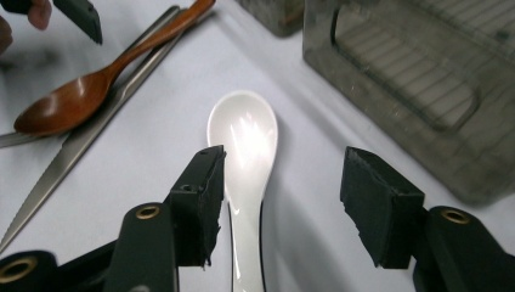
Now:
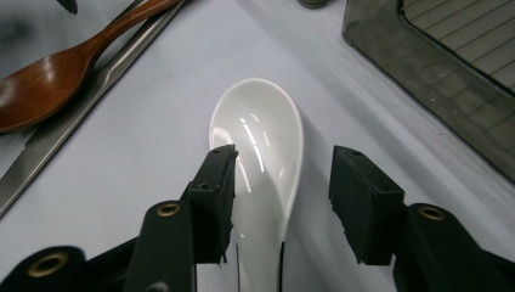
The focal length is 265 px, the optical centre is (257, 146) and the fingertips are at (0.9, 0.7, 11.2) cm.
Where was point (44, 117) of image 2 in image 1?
[76, 124]
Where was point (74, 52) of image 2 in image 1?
[98, 75]
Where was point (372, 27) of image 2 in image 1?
[320, 54]
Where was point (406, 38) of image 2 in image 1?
[342, 62]
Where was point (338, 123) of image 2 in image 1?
[301, 126]
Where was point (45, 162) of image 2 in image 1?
[78, 157]
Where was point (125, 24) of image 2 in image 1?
[137, 53]
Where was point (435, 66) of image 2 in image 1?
[361, 81]
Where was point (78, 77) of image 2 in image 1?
[101, 93]
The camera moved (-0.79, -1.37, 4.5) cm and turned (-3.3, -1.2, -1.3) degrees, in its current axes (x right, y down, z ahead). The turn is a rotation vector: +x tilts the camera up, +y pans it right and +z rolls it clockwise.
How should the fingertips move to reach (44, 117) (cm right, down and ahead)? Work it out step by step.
Match in image 1: (76, 124)
Lens distortion: small
Corrected for the turn = (76, 124) rotated by (3.3, 1.2, 1.3) degrees = (84, 105)
Disparity in x = 84 - 44 = 40 px
Pixels from centre = 84 - 257 = -173 px
Depth = (focal length * move right - pixels from centre * move ahead) / disparity = (265 * (-0.79) - (-173) * 4.5) / 40 = (-209.35 - (-778.5)) / 40 = 569.15 / 40 = 14.2 cm
Right of the camera = (x - centre x) * depth / focal length = (44 - 257) * 14.2 / 265 = -11.4 cm
Down from the camera = (y - centre y) * depth / focal length = (117 - 146) * 14.2 / 265 = -1.6 cm
From the fingertips = (right, down, depth) - fingertips = (-11.4, -1.6, 14.2) - (0.9, 0.7, 11.2) = (-12.3, -2.3, 3.0) cm
If I closed now, would that point be between the fingertips? no
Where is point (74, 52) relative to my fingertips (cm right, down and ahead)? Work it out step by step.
Match in image 1: (98, 75)
Lens distortion: small
Corrected for the turn = (98, 75) rotated by (3.3, 1.2, 1.3) degrees = (105, 56)
Disparity in x = 105 - 74 = 31 px
Pixels from centre = 105 - 257 = -152 px
Depth = (focal length * move right - pixels from centre * move ahead) / disparity = (265 * (-0.79) - (-152) * 4.5) / 31 = (-209.35 - (-684)) / 31 = 474.65 / 31 = 15.3 cm
Right of the camera = (x - centre x) * depth / focal length = (74 - 257) * 15.3 / 265 = -10.6 cm
Down from the camera = (y - centre y) * depth / focal length = (52 - 146) * 15.3 / 265 = -5.4 cm
From the fingertips = (right, down, depth) - fingertips = (-10.6, -5.4, 15.3) - (0.9, 0.7, 11.2) = (-11.5, -6.1, 4.1) cm
If I closed now, would that point be between the fingertips? no
